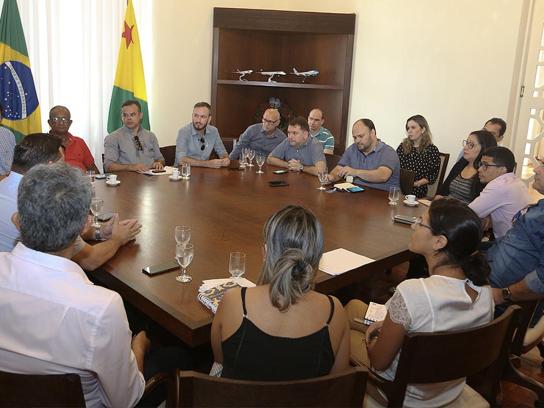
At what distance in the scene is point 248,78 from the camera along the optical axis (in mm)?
7008

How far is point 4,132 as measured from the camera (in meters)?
4.18

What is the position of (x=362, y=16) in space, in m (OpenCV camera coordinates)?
(1.14, -2.36, 6.48)

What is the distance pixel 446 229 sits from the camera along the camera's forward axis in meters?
1.99

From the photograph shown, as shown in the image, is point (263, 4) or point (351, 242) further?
point (263, 4)

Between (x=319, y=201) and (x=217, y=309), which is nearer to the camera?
(x=217, y=309)

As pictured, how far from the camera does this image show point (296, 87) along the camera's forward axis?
22.6ft

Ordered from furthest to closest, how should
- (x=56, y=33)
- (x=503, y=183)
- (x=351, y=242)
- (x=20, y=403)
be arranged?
(x=56, y=33) > (x=503, y=183) > (x=351, y=242) > (x=20, y=403)

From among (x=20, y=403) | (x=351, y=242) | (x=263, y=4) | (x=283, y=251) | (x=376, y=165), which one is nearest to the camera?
(x=20, y=403)

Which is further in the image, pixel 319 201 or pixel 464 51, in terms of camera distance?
pixel 464 51

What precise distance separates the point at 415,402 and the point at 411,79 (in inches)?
192

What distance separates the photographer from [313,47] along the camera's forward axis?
704cm

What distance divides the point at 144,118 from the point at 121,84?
496 millimetres

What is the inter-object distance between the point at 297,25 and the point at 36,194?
5.59 m

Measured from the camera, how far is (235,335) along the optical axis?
1.60 m

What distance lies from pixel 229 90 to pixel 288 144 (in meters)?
2.14

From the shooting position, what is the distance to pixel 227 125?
22.9ft

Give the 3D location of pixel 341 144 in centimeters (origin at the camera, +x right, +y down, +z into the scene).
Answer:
(91, -78, 677)

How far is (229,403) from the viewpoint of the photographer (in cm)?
133

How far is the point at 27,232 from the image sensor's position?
1493mm

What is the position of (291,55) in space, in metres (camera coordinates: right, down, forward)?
(0.28, -2.14, 7.39)

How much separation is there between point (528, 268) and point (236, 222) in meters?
1.57

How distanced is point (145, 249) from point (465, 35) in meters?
4.64
